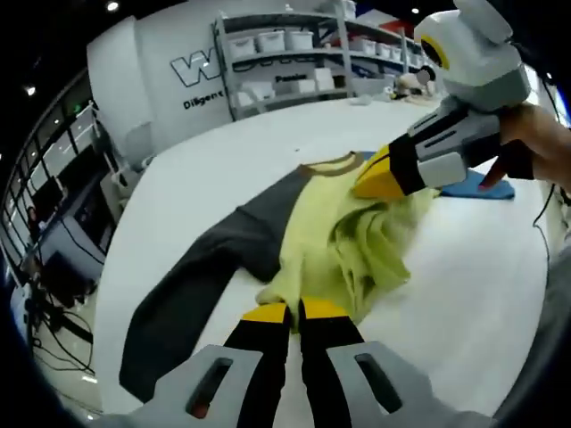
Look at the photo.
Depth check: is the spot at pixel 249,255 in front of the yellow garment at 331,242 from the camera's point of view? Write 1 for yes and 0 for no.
0
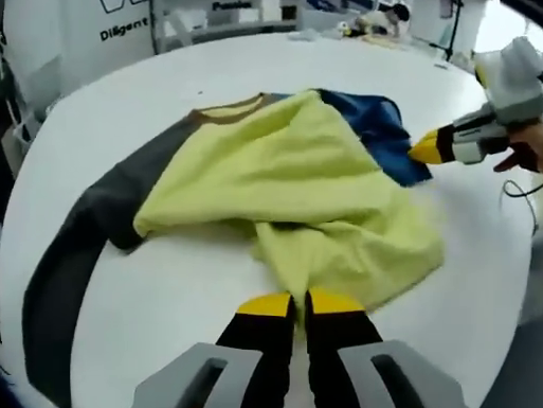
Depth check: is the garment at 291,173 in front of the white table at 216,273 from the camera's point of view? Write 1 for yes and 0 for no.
0
